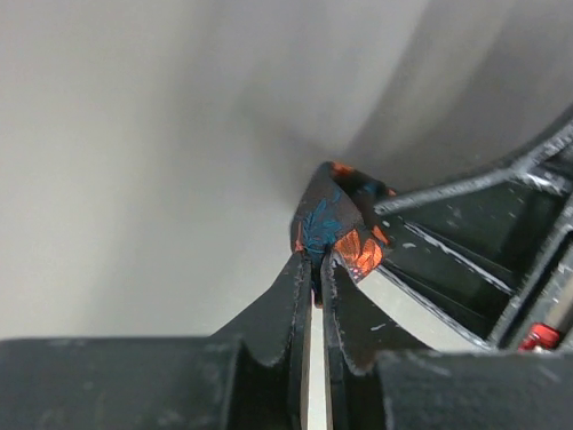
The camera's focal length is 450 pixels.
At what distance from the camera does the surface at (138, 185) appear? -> About 20.5 centimeters from the camera.
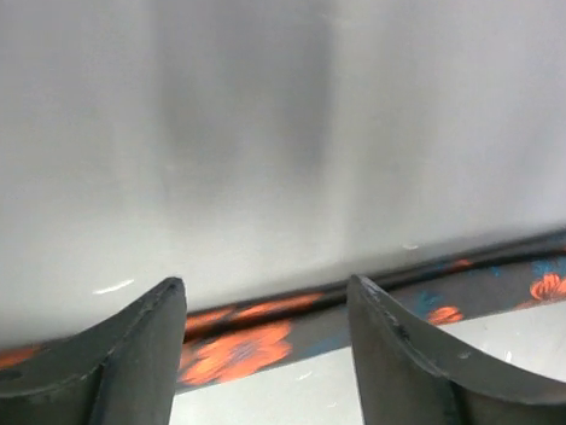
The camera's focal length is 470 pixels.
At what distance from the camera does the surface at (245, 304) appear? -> About 20.6 centimeters from the camera.
